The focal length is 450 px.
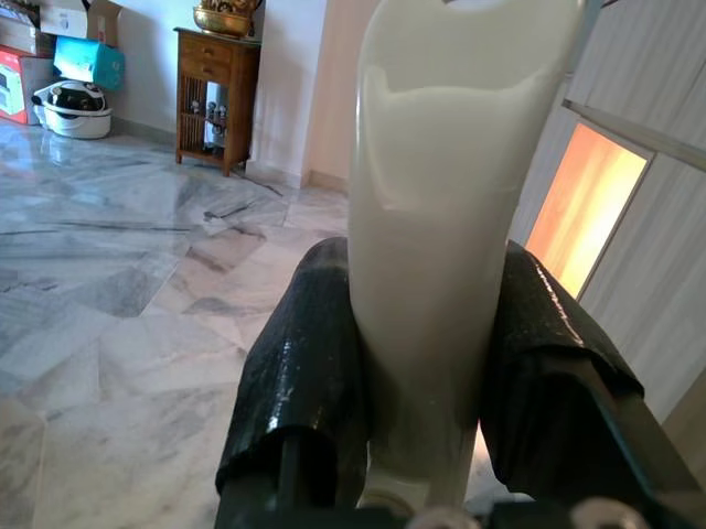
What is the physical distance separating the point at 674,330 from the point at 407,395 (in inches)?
27.03

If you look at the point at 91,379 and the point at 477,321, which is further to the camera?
the point at 91,379

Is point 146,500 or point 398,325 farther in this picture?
point 146,500

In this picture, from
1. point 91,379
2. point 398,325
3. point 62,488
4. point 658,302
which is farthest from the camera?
point 91,379

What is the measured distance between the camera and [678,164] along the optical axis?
761 millimetres

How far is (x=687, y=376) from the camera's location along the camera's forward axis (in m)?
0.54

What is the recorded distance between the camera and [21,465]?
33.90 inches

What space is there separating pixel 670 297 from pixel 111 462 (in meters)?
1.04

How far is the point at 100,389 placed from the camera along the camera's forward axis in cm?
104.1

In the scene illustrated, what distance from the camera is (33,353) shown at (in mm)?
1098

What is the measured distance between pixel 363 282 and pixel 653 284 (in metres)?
0.80

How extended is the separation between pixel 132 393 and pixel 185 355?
173 millimetres

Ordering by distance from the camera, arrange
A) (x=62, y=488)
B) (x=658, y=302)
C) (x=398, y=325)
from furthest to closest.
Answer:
(x=62, y=488)
(x=658, y=302)
(x=398, y=325)

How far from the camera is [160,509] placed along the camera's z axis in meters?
0.84

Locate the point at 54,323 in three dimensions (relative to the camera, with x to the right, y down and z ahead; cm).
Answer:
(-80.7, 17.4, 120.1)

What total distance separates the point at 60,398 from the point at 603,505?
119.3 cm

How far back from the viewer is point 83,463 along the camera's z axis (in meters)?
0.88

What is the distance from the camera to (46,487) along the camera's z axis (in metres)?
0.84

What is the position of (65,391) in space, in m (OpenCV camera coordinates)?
(-0.658, 0.303, 1.016)

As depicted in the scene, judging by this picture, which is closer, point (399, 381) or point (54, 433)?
point (399, 381)

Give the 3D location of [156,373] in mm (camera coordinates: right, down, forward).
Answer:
(-497, 286, 1119)

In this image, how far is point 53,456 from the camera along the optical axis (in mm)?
885
